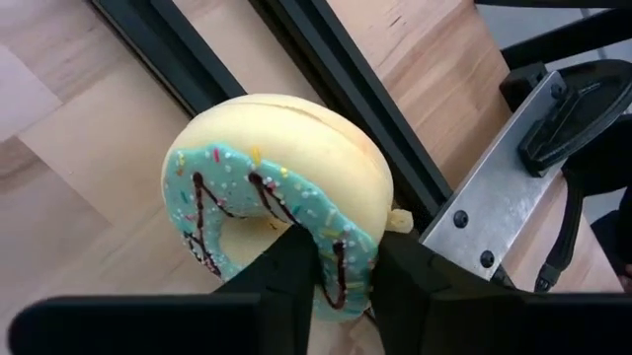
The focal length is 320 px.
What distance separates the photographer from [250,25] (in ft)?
0.49

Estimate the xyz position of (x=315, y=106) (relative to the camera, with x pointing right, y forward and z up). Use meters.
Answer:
(0.001, 0.090, 0.020)

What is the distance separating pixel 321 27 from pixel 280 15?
0.02 metres

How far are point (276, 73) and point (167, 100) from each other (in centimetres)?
5.1

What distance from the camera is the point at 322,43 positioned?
14.6 centimetres

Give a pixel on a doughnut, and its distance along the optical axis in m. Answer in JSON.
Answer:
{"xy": [273, 197], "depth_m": 0.082}

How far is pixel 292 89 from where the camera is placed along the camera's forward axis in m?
0.16

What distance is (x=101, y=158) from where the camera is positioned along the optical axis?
0.12m

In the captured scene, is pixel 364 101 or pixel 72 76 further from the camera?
pixel 364 101

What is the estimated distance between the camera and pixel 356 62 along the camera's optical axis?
153mm

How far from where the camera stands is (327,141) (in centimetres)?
8.2

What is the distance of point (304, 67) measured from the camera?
15.8 centimetres

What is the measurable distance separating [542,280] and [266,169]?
205 mm

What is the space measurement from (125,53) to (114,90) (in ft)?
0.05

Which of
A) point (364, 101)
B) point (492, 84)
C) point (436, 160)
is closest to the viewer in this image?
point (364, 101)

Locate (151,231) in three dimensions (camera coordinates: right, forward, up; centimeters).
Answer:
(-6.5, 12.9, -2.3)

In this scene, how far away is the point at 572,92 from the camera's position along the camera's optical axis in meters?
0.21

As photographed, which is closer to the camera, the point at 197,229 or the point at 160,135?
the point at 197,229
